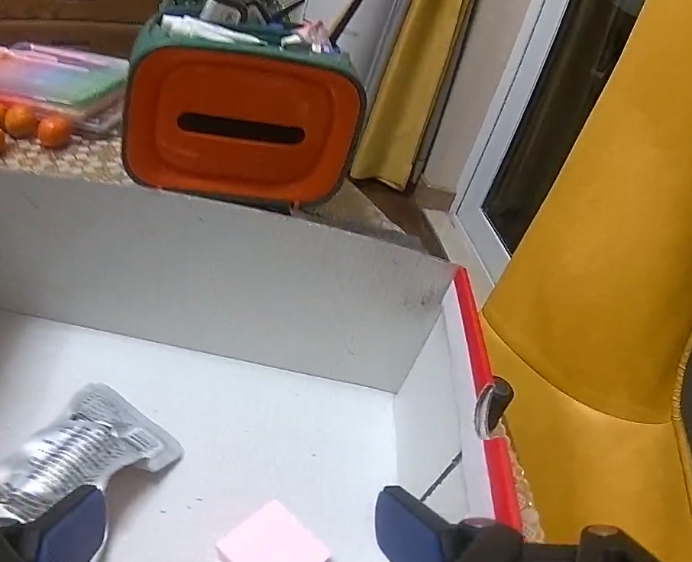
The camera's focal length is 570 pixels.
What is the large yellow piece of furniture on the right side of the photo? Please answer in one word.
Chair
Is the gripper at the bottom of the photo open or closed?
The gripper is open.
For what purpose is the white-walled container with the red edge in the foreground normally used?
It is normally used for holding, storing or transporting items.
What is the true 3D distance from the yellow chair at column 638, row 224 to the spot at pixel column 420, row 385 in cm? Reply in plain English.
The distance separating the yellow chair at column 638, row 224 and the spot at pixel column 420, row 385 is roughly 20.0 centimeters.
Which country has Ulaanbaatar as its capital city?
Ulaanbaatar is the capital city of Mongolia.
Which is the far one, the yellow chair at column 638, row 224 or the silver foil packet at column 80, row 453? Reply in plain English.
As for the yellow chair at column 638, row 224 and the silver foil packet at column 80, row 453, the farther away is the yellow chair.
